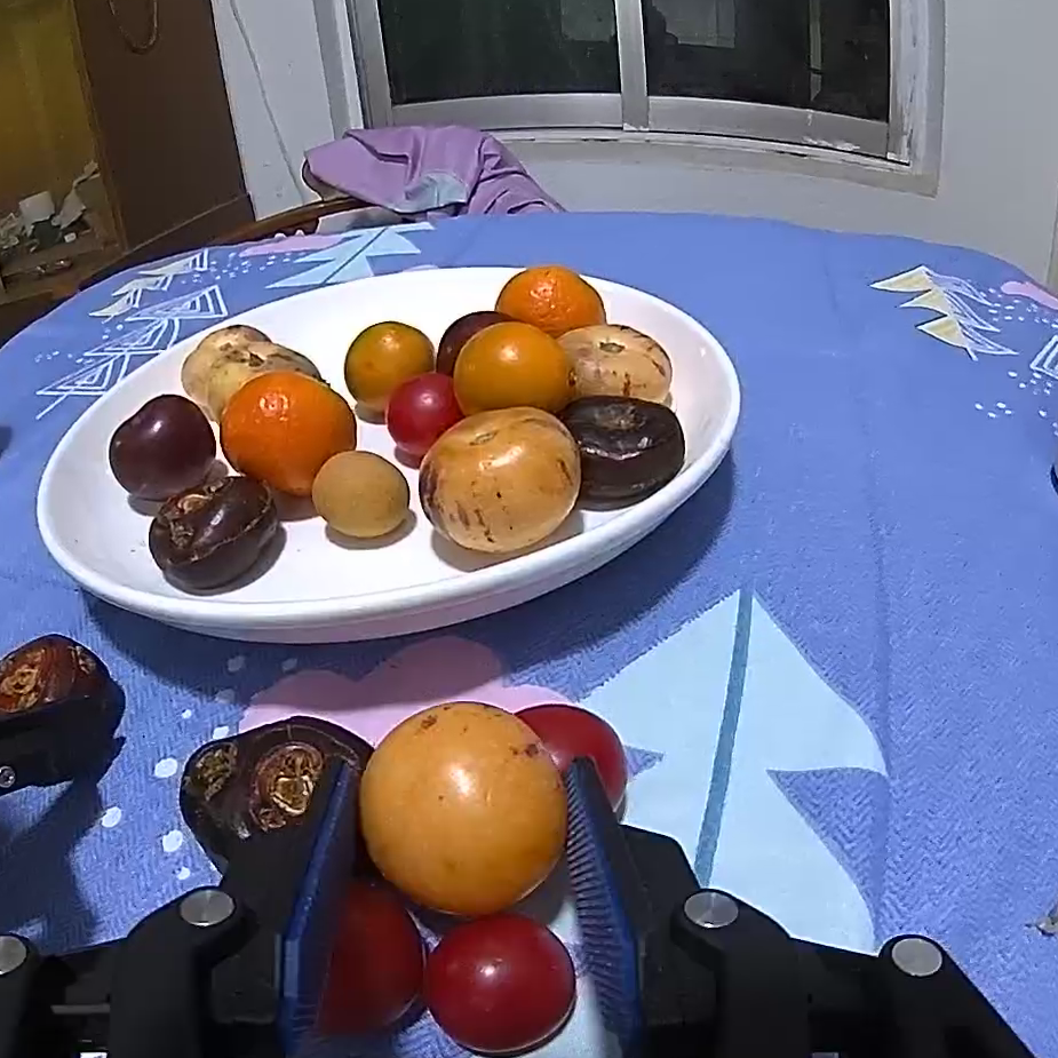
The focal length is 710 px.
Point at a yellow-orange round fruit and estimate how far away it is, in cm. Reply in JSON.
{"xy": [460, 790], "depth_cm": 10.8}
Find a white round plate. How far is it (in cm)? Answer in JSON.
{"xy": [460, 585], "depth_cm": 15.3}
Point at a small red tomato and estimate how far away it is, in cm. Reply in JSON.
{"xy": [499, 977], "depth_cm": 10.6}
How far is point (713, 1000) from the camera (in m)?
0.065
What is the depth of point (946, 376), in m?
0.284
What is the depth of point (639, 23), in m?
0.970
